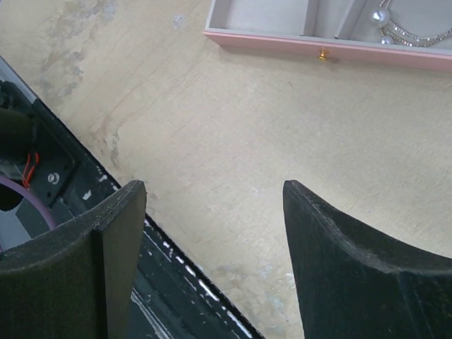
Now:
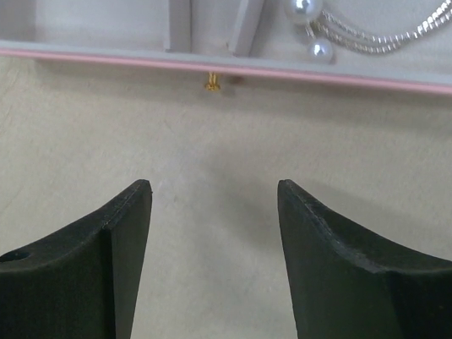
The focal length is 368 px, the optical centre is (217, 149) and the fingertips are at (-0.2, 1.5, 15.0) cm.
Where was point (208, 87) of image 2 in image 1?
[319, 58]
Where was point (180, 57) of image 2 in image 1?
[308, 38]
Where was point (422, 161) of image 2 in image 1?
[444, 111]
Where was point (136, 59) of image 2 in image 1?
[283, 38]
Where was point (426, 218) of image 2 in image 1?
[443, 145]
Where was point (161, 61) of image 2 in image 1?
[296, 40]
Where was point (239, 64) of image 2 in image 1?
[340, 43]
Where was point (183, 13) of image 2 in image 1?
[312, 19]
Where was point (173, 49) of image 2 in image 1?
[304, 35]
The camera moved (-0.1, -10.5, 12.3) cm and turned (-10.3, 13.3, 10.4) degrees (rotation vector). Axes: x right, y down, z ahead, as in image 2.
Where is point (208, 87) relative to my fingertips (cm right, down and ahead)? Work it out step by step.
Same point in image 1: (319, 58)
Lens distortion: small
With the camera's turn undone = (319, 58) rotated by (10.3, -13.3, -10.4) degrees = (210, -22)
Disparity in y = -22 − 87 = -109 px
Pixels from centre = -22 − 149 = -171 px
Depth = (focal length × move down − pixels from centre × move ahead) / disparity = (368 × (-10.5) − (-171) × 12.3) / (-109) = (-3864 − (-2103.3)) / (-109) = -1760.7 / (-109) = 16.2 cm
Right of the camera = (x − centre x) × depth / focal length = (208 − 217) × 16.2 / 368 = -0.4 cm
Down from the camera = (y − centre y) × depth / focal length = (87 − 149) × 16.2 / 368 = -2.7 cm
Offset = (right, down, depth) − fingertips = (-0.4, -2.7, 16.2) − (-0.2, 1.5, 15.0) = (-0.2, -4.2, 1.2) cm
Would the fingertips close on that exact spot? no
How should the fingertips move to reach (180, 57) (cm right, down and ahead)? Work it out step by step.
Same point in image 1: (308, 38)
Lens distortion: small
With the camera's turn undone = (308, 38) rotated by (10.3, -13.3, -10.4) degrees = (196, -43)
Disparity in y = -43 − 57 = -100 px
Pixels from centre = -43 − 149 = -192 px
Depth = (focal length × move down − pixels from centre × move ahead) / disparity = (368 × (-10.5) − (-192) × 12.3) / (-100) = (-3864 − (-2361.6)) / (-100) = -1502.4 / (-100) = 15.0 cm
Right of the camera = (x − centre x) × depth / focal length = (180 − 217) × 15.0 / 368 = -1.5 cm
Down from the camera = (y − centre y) × depth / focal length = (57 − 149) × 15.0 / 368 = -3.8 cm
Offset = (right, down, depth) − fingertips = (-1.5, -3.8, 15.0) − (-0.2, 1.5, 15.0) = (-1.3, -5.3, 0.0) cm
Would the fingertips close on that exact spot? no
